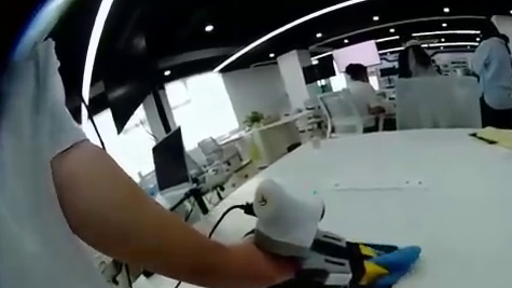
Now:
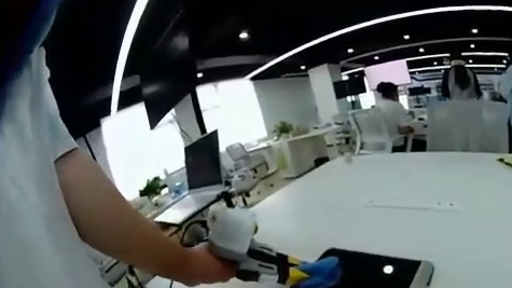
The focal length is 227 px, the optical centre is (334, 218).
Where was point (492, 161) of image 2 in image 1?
[463, 136]
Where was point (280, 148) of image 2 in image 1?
[252, 138]
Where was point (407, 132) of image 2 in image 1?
[378, 112]
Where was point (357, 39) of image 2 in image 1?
[325, 23]
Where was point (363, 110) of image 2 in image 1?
[333, 93]
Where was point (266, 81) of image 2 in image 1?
[235, 72]
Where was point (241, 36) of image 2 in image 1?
[208, 28]
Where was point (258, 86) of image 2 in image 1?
[227, 78]
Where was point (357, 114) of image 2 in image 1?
[326, 98]
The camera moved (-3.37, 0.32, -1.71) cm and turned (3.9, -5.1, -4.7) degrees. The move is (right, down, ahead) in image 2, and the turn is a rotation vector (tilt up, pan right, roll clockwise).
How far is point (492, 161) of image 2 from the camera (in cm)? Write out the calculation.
Same point in image 1: (463, 136)
Lens distortion: too large to triangulate
Estimated depth ≈ 75.9 cm
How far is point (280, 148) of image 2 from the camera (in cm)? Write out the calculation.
Same point in image 1: (252, 138)
Lens distortion: too large to triangulate
Estimated depth ≈ 400.9 cm
